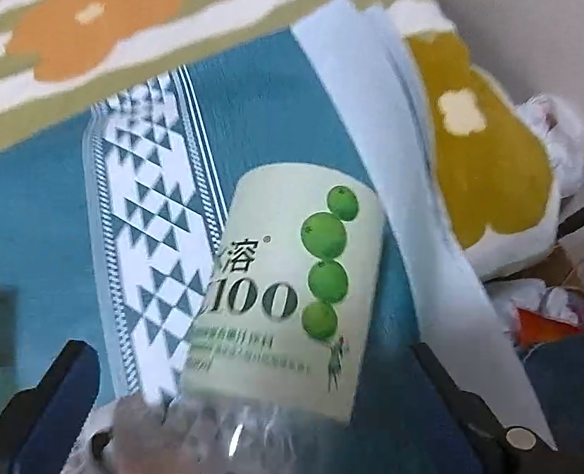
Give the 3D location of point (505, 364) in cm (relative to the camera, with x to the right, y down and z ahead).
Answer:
(7.1, 4.2, 12.6)

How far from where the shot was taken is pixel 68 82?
0.49m

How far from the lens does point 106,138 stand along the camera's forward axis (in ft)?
0.75

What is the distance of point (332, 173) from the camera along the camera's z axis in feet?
0.50

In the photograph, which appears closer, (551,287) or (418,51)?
(418,51)

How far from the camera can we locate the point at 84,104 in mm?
467

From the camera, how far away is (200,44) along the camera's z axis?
49.2 centimetres

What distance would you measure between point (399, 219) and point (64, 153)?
0.618ft

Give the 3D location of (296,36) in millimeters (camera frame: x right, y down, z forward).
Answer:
(6, -129, 260)

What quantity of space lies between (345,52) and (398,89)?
59 mm

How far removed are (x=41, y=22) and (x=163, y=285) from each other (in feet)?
1.96

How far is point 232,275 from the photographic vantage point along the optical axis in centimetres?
14.0

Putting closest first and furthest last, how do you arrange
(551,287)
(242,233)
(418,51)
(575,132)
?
(242,233) → (418,51) → (575,132) → (551,287)

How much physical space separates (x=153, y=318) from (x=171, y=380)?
0.03m

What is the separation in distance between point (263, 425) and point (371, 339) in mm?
73

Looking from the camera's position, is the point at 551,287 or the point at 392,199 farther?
the point at 551,287

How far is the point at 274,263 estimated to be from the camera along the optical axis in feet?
0.45

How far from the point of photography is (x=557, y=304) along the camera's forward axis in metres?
0.53

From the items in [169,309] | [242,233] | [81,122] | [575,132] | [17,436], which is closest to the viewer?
[17,436]

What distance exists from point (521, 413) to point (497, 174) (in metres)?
0.29

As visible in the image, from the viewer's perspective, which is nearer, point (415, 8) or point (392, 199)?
point (392, 199)

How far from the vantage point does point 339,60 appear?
0.24m

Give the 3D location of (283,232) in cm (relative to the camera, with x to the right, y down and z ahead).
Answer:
(-0.3, -0.2, 14.1)
